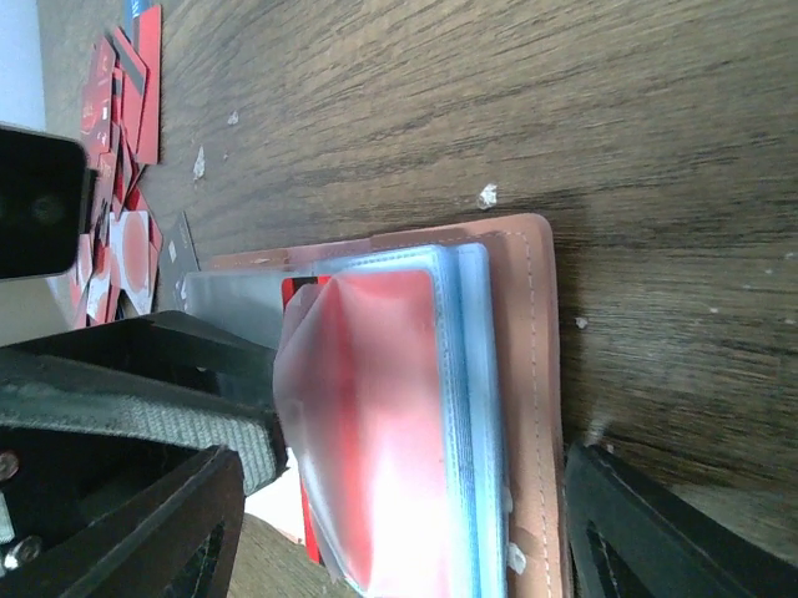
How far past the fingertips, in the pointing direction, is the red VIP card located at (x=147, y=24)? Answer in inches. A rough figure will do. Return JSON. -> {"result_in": 10}
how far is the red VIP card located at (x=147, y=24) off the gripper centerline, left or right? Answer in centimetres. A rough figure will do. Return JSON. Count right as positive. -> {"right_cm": -15}
